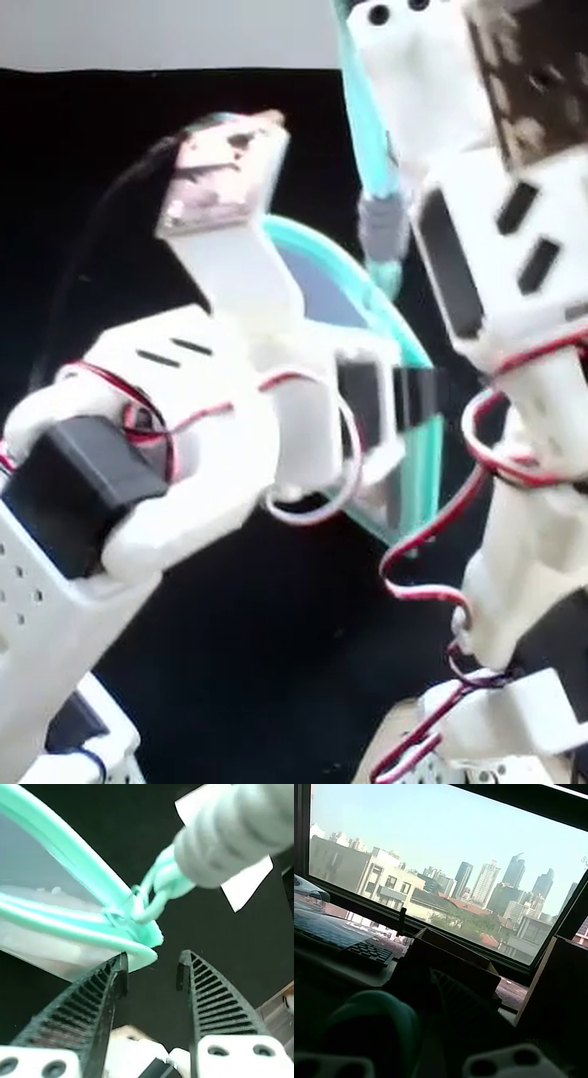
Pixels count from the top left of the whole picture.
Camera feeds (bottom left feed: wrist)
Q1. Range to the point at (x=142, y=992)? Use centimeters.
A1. 37.8 centimeters

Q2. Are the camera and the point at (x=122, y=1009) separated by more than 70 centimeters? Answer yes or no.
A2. no

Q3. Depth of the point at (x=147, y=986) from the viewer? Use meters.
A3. 0.383 meters

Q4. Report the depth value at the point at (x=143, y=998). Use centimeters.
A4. 37.5 centimeters

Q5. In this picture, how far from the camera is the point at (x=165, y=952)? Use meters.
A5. 0.407 meters

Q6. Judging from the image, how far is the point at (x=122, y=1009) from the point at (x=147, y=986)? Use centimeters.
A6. 4.4 centimeters

